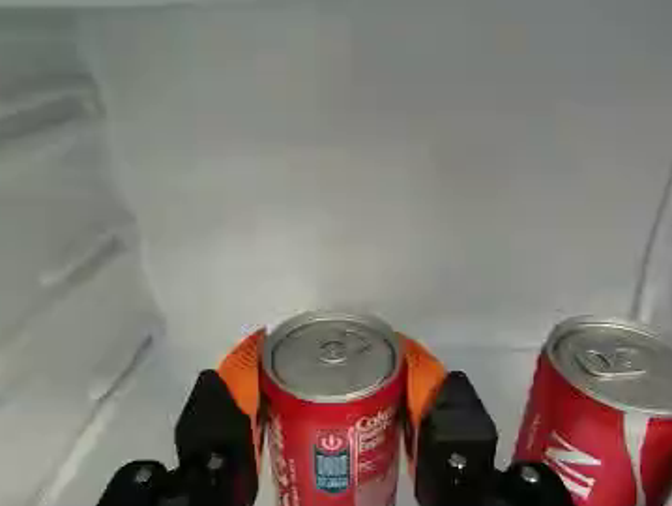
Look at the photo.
Tell me how far into the scene the small red can at (x=337, y=471) sits, measured from the camera. I need it in inches. Round it. Number only.
Answer:
6
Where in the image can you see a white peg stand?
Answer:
can't see any white peg stand
What is the depth value of point (x=191, y=156)? I need it in inches. Round it. Number only.
Answer:
12
